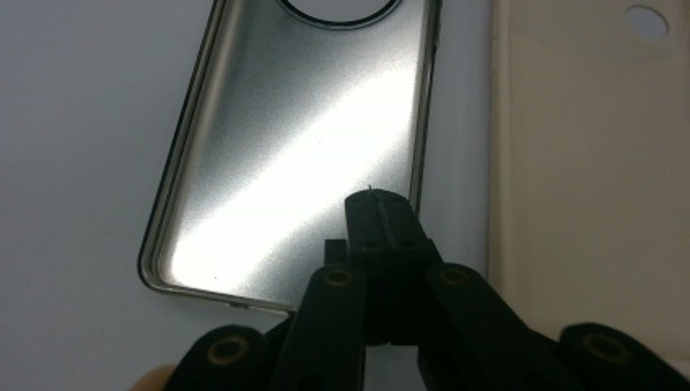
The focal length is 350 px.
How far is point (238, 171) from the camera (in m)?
0.12
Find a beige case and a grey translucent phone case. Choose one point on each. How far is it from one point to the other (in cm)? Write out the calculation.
Beige case: pixel (589, 250), depth ≈ 11.5 cm
Grey translucent phone case: pixel (303, 121), depth ≈ 12.5 cm
Gap in the image plane ≈ 10.5 cm
Depth gap = 12.5 − 11.5 = 1.0 cm
Total distance = √(gap in the image plane² + depth gap²) = √(10.5² + 1.0²) = 10.5 cm
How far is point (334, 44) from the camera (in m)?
0.13
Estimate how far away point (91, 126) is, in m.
0.12
